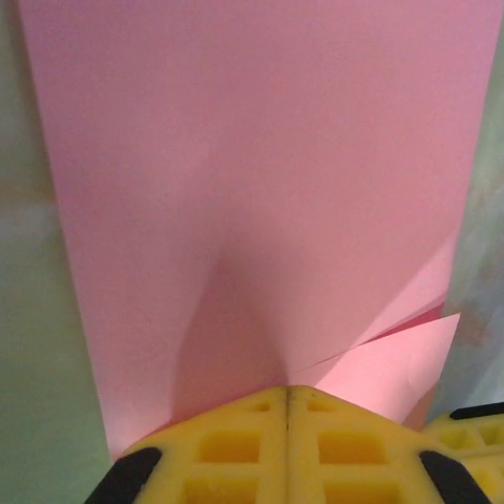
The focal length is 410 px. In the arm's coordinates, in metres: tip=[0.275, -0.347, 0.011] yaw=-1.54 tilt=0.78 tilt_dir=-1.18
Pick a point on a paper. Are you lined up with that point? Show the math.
Paper: at (261, 189)
Where the gripper would land if it went straight down: (287, 380)
Error right in the image ≈ -0.010 m
Error up in the image ≈ 0.044 m
Image right, in the arm's axes = (cos(yaw), sin(yaw)) = (cos(-1.54), sin(-1.54)) = (0.031, -1.000)
Image up, in the arm's axes = (-sin(yaw), cos(yaw)) = (1.000, 0.031)
Move = error right × image right + error up × image up = -0.010 × (0.031, -1.000) + 0.044 × (1.000, 0.031) = (0.044, 0.011) m
Goal = tip + move = (0.275, -0.347) + (0.044, 0.011) = (0.319, -0.336) m
Length of the move = √(0.044² + 0.011²) = 0.045 m
Lined up (within 0.02 m)? 0.045 ≥ 0.02, so no
